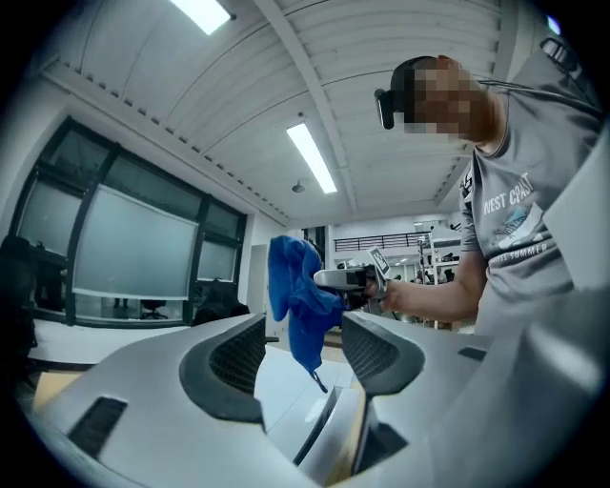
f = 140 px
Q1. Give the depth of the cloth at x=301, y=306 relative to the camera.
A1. 0.18 m.

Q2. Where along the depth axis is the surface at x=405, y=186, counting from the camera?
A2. 2.40 m.

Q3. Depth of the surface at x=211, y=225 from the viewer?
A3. 2.45 m.

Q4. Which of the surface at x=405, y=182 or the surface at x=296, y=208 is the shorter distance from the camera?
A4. The surface at x=405, y=182.

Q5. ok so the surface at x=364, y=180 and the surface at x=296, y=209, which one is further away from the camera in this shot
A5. The surface at x=296, y=209.

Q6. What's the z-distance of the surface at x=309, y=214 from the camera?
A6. 3.94 m.

